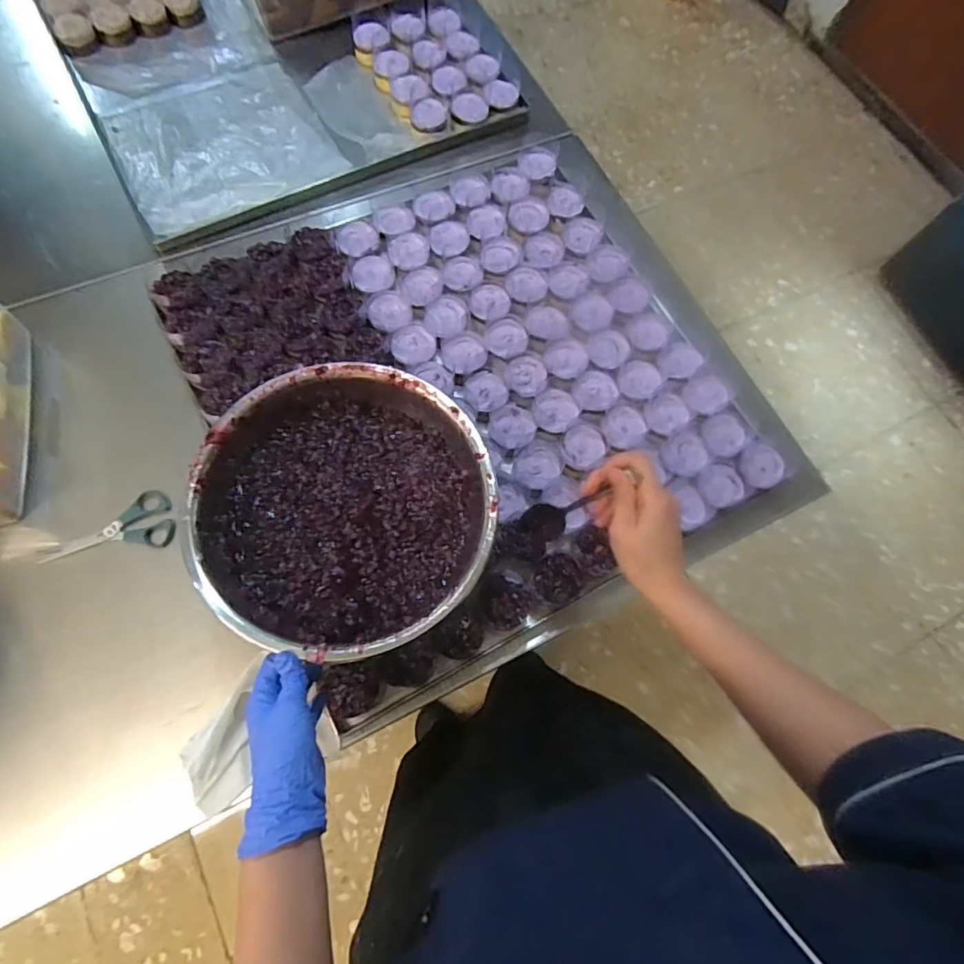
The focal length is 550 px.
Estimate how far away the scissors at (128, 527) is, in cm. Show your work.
Edge pixels: (44, 551), (174, 536)
Physical size across the line of sight ≈ 15.0 cm
Size in pixels = √((174 - 44)² + (551 - 536)²) = 131 px
Distance from the camera = focal length × physical size / size in pixels = 550 × 15.0 / 131 = 63.0 cm
